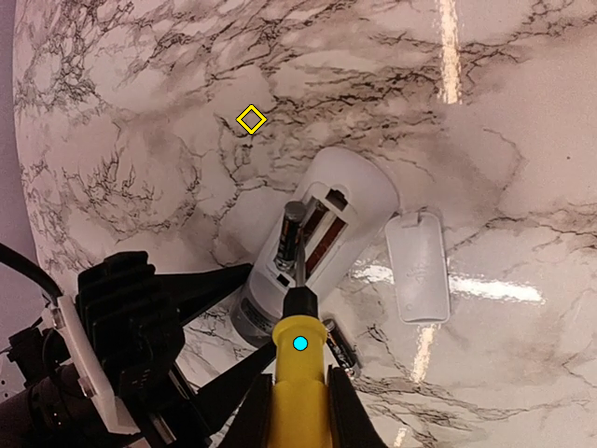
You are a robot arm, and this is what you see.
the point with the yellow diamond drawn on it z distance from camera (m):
0.176
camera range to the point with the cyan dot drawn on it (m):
0.096
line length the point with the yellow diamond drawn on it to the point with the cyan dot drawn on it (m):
0.127
